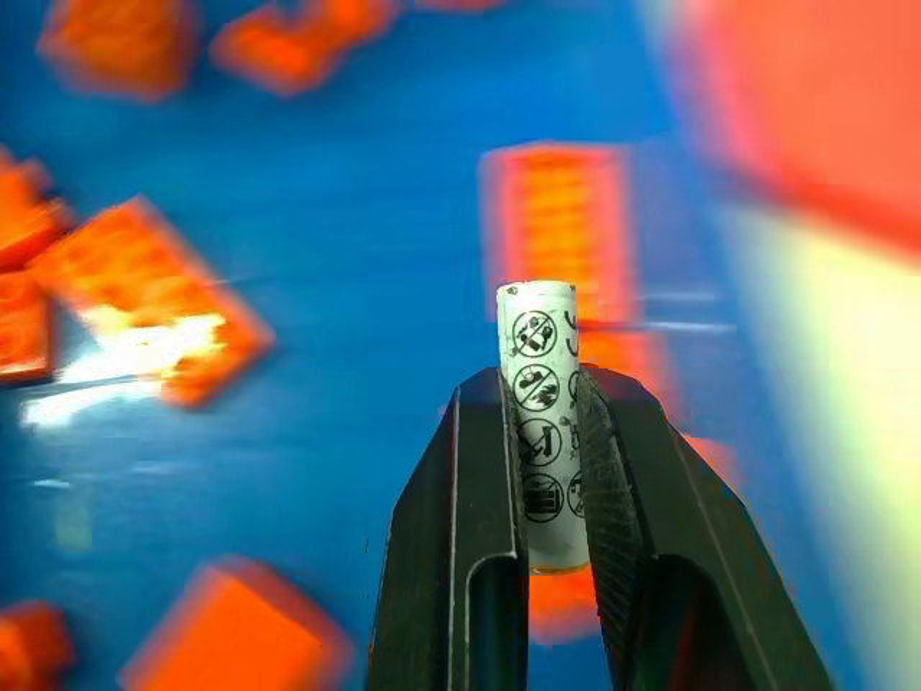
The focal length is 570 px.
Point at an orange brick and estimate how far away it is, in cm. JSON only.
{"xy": [154, 305], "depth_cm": 16.5}
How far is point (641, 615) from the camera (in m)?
0.062
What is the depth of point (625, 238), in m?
0.190
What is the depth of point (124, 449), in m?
0.158
